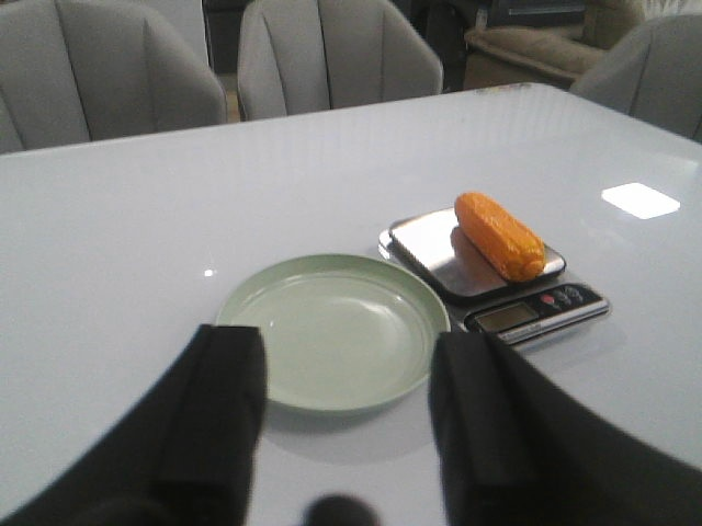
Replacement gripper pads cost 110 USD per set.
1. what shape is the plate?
The plate is round.
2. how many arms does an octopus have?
An octopus has eight arms.
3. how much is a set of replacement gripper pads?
110 USD
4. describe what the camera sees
A pale green plate sits on a glossy white table next to a small digital scale with an orange corn-like object on it, with grey padded chairs behind and dark gripper fingers in front.
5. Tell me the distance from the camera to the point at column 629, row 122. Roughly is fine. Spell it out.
nine hundred sixty-two millimetres
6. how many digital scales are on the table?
There is one digital scale.
